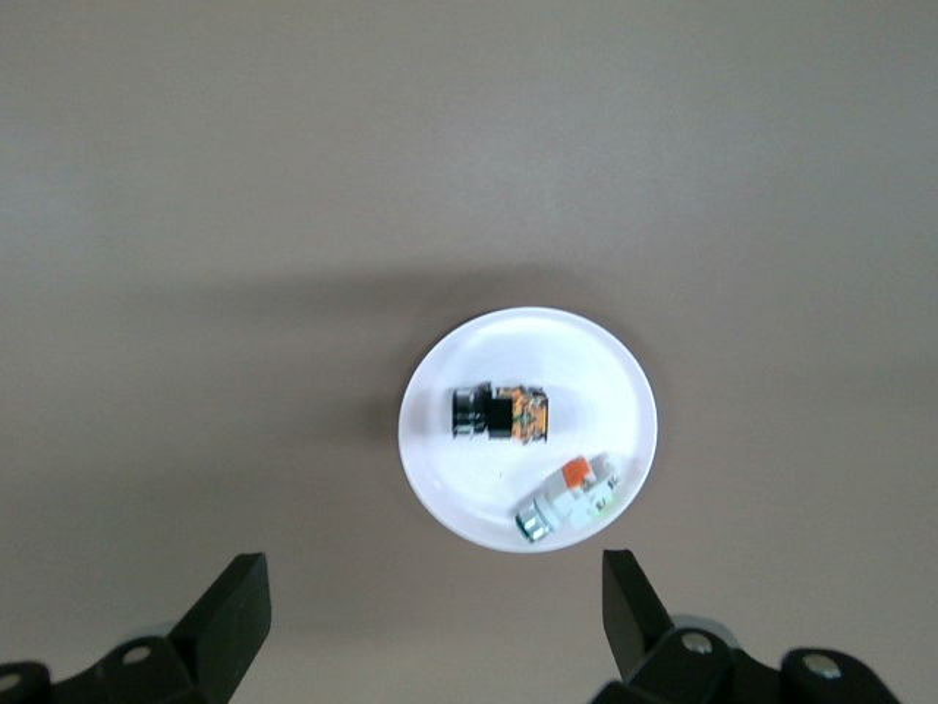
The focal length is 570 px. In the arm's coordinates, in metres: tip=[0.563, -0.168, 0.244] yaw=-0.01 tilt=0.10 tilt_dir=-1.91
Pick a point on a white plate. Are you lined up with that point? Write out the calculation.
White plate: pixel (474, 483)
Where the gripper would land: (465, 364)
Error right in the image ≈ 0.005 m
Error up in the image ≈ -0.094 m
Image right, in the arm's axes = (cos(yaw), sin(yaw)) = (cos(-0.01), sin(-0.01)) = (1.000, -0.010)
Image up, in the arm's axes = (-sin(yaw), cos(yaw)) = (0.010, 1.000)
Move = error right × image right + error up × image up = 0.005 × (1.000, -0.010) + (-0.094) × (0.010, 1.000) = (0.004, -0.094) m
Goal = tip + move = (0.563, -0.168) + (0.004, -0.094) = (0.567, -0.262) m
Length of the move = √(0.004² + (-0.094)²) = 0.094 m
Lined up (within 0.02 m)? 0.094 ≥ 0.02, so no
